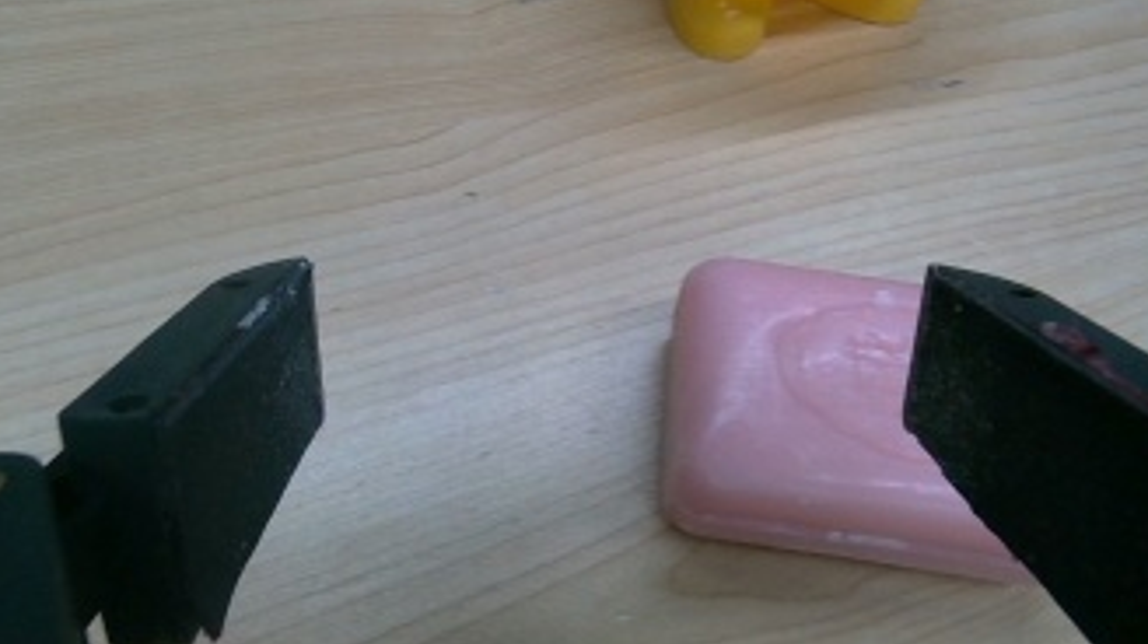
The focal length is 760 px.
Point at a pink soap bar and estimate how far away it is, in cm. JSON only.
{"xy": [799, 474], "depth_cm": 13.1}
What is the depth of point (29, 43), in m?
0.224
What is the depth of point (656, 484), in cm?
15.6
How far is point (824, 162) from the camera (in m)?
0.212
